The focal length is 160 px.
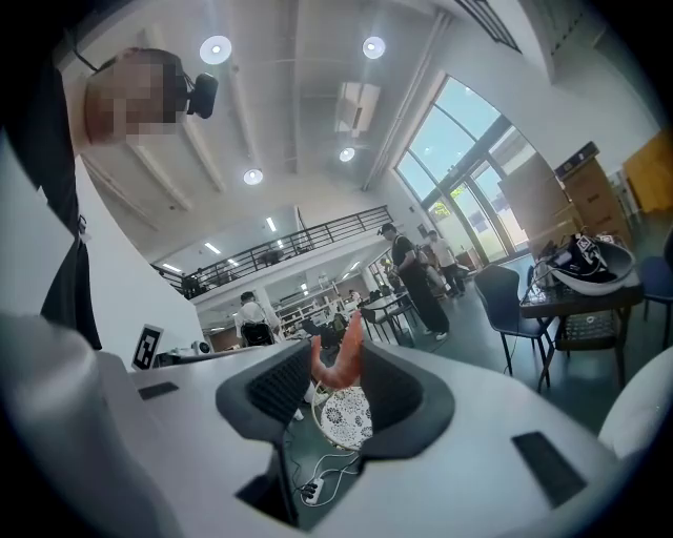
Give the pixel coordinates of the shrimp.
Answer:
[345, 347]

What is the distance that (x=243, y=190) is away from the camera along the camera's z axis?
470.8 centimetres

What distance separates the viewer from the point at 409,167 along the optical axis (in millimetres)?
4457

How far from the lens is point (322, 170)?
17.769 feet

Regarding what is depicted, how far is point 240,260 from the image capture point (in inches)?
175.44

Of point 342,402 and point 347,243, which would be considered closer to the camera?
point 342,402

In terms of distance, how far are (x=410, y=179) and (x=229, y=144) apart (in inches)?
225.77

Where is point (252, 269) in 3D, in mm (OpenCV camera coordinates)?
(-2540, 114, 4464)

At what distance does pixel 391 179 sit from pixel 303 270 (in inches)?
171.32

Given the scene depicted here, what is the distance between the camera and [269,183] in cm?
496.1

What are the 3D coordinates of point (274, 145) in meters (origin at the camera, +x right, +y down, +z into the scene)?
(-1.889, -3.675, 3.972)

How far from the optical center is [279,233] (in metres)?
5.912

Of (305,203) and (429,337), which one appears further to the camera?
(305,203)

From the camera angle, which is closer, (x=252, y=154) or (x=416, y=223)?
(x=252, y=154)

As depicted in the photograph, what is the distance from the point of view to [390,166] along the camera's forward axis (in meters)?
4.824

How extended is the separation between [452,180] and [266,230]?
6.149m

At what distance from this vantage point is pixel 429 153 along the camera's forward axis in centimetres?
353.5

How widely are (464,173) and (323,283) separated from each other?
4854 mm
